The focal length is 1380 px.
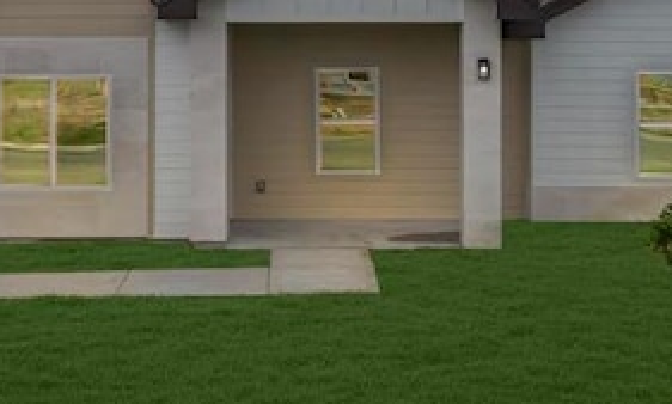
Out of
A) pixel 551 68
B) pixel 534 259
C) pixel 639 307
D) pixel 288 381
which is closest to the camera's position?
pixel 288 381

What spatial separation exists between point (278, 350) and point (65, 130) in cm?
805

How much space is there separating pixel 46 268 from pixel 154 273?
1.44 m

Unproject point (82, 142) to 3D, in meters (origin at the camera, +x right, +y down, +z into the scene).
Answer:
(-3.43, -0.81, 18.57)

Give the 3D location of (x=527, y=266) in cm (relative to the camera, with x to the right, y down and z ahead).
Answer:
(224, 76, 1618)

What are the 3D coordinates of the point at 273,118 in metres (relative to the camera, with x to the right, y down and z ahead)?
(-0.95, -1.27, 20.88)

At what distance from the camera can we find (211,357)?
36.9 ft

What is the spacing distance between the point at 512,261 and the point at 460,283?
5.95 ft

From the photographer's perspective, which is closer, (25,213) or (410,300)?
(410,300)

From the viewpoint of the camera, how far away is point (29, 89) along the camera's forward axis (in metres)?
18.6

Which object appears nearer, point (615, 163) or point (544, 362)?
point (544, 362)

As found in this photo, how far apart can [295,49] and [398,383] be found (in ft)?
36.5

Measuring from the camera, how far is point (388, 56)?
68.3 feet

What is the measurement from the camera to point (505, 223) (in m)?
20.6

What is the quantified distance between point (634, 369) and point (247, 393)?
10.0 feet

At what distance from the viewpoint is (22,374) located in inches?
421

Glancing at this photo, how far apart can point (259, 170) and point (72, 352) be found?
966 centimetres

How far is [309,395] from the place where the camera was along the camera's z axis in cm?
993

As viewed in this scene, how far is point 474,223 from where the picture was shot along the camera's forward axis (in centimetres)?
1776

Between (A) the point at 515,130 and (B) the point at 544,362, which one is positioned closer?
(B) the point at 544,362

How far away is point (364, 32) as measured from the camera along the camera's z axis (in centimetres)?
2069

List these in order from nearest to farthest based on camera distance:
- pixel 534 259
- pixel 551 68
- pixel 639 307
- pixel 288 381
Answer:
pixel 288 381
pixel 639 307
pixel 534 259
pixel 551 68

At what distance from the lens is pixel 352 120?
20873 millimetres
